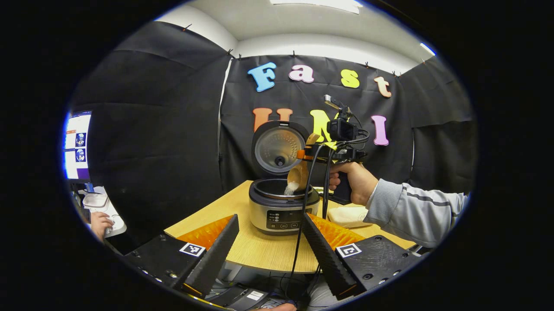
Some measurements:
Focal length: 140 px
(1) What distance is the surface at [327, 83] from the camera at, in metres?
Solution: 0.975 m.
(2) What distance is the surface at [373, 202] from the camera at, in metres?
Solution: 0.195 m.
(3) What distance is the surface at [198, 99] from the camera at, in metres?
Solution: 0.834 m.
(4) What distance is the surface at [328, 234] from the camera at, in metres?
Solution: 0.096 m.
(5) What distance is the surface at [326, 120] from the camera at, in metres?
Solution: 0.996 m.
